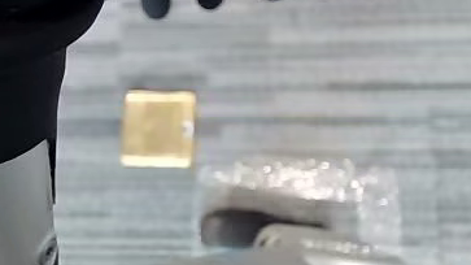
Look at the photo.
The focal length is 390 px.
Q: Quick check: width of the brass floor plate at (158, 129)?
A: Probably around 12 cm.
